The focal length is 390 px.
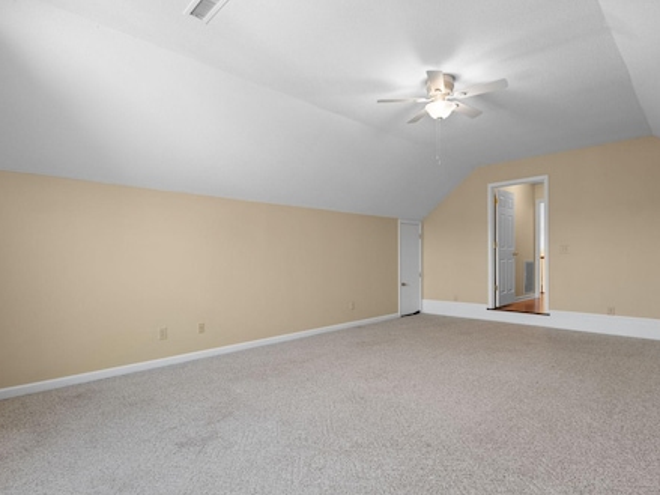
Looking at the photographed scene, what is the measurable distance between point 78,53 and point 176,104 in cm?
79

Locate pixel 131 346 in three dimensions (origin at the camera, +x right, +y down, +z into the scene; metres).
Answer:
(-2.04, 1.04, 4.07)

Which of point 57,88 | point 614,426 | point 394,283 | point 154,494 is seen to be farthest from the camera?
point 394,283

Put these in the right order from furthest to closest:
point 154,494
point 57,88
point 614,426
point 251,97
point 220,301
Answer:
1. point 220,301
2. point 251,97
3. point 57,88
4. point 614,426
5. point 154,494

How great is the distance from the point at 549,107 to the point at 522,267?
470 cm

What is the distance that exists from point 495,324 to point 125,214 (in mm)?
5512

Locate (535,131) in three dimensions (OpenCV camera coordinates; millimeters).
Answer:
(2631, -1455, 5040)

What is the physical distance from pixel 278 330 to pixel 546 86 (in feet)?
13.6

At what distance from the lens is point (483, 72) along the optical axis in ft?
11.3

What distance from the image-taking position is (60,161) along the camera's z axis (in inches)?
143

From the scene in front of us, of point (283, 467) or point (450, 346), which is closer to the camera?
point (283, 467)

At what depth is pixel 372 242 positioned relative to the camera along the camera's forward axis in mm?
6808

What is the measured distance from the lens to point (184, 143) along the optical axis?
397 cm

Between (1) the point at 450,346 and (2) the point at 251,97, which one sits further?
(1) the point at 450,346

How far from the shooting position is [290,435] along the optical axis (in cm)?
251

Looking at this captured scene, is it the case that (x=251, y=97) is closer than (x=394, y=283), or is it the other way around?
(x=251, y=97)

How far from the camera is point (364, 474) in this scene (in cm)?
201

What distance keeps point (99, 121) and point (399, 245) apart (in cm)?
510

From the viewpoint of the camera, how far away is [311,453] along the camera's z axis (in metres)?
2.26

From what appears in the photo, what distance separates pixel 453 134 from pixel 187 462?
185 inches

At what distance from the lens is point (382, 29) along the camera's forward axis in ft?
9.17

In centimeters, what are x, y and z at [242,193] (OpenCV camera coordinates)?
(-107, -65, 496)

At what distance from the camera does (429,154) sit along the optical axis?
5.88m
